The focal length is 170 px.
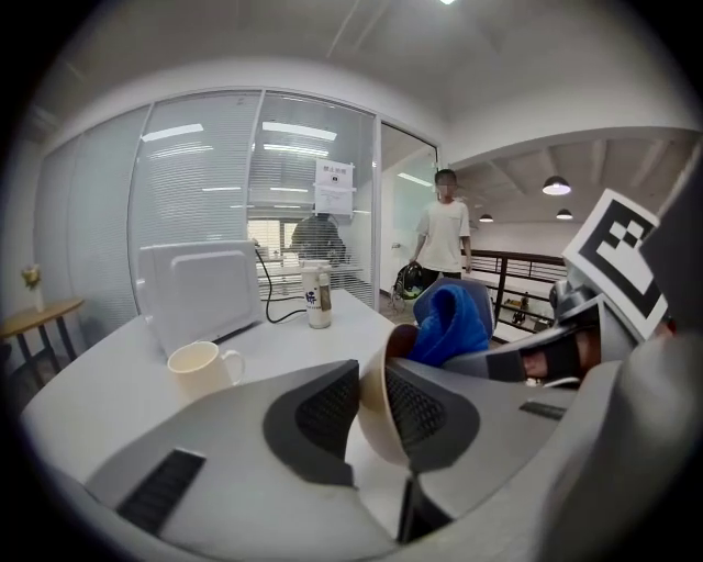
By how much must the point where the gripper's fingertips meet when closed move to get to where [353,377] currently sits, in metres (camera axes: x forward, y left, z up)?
(-0.016, 0.013, -0.010)

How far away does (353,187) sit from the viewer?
4.294 ft

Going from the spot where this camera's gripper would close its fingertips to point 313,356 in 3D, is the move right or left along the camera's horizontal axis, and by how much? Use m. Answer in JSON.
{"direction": "left", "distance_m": 0.108}

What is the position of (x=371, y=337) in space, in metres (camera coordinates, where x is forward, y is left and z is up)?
(0.409, -0.029, -0.156)

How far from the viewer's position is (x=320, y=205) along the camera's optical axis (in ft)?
4.024

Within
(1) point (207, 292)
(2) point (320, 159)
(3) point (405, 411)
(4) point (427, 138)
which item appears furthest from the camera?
(4) point (427, 138)

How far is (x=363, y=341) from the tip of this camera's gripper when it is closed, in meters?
0.299

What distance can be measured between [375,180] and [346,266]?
83.3 cm

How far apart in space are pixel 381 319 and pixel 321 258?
0.941m

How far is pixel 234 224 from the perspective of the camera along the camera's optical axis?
98.0 cm

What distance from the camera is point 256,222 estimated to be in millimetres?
1055

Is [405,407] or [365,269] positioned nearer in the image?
[405,407]

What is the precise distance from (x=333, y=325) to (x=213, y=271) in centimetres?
34.4

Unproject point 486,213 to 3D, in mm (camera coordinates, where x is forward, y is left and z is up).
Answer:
(3504, -3225, 1635)

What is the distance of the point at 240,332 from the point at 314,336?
0.221 metres

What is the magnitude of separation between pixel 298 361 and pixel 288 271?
1.032 metres

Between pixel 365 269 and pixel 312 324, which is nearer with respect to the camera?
pixel 312 324

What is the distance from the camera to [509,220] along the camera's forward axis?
3089 millimetres

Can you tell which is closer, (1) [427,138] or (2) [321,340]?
(2) [321,340]

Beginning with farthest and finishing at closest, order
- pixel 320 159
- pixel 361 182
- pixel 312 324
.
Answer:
1. pixel 361 182
2. pixel 320 159
3. pixel 312 324

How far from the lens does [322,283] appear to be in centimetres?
41.7

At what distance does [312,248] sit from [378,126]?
53.82 inches

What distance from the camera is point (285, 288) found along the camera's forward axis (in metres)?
1.231

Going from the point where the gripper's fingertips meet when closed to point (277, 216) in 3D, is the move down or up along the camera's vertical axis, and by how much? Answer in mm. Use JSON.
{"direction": "up", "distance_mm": 500}

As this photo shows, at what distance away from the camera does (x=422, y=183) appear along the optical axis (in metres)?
1.807

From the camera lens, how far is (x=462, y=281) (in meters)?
0.794

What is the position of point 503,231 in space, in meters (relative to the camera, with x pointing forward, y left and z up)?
(3.249, -3.522, 1.132)
